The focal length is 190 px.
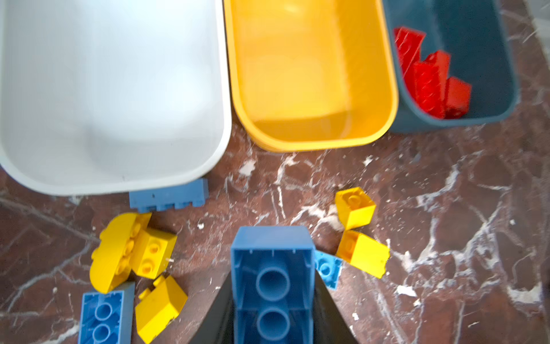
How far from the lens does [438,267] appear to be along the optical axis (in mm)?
252

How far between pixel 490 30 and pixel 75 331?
0.553m

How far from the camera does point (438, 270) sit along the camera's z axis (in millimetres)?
251

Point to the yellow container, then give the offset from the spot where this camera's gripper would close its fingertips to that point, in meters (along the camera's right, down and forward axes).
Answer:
[312,144], offset (0.035, -0.073, 0.078)

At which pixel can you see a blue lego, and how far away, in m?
[272,268], 0.065 m

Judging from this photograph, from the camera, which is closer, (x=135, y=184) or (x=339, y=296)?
(x=135, y=184)

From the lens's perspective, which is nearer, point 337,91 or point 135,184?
point 135,184

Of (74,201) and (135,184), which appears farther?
(74,201)

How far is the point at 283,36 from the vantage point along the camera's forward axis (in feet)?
0.823

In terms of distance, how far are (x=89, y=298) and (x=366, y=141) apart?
0.280 metres

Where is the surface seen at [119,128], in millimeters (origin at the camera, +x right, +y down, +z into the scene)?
(-164, -43, 205)

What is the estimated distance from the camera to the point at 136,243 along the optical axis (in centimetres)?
18.2

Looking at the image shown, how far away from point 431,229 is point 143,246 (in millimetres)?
339

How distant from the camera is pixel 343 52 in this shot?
25.8 centimetres

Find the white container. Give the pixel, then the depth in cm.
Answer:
[119,185], 14.2 cm

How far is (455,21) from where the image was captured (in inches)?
10.84

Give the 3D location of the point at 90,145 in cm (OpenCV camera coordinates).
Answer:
(-18.7, -2.4, 19.6)

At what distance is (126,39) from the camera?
0.713 feet

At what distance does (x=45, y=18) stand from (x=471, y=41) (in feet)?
1.576

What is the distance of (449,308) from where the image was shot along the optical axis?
0.247 m
